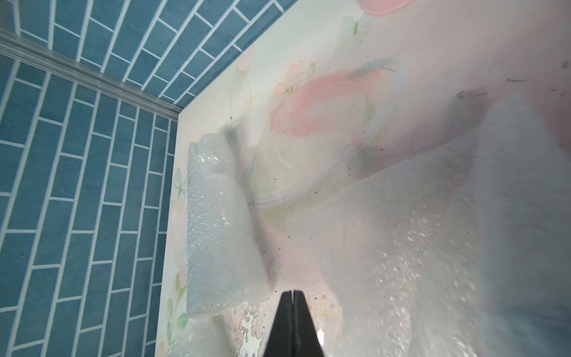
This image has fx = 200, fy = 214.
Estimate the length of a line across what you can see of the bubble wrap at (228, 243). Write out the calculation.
Physical span ≈ 22.3 cm
Opposite edges: (228, 144), (228, 307)
Span in pixels = 307 − 144 = 163 px
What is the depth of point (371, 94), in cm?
22.3
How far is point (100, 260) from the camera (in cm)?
45.6
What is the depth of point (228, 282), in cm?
21.5
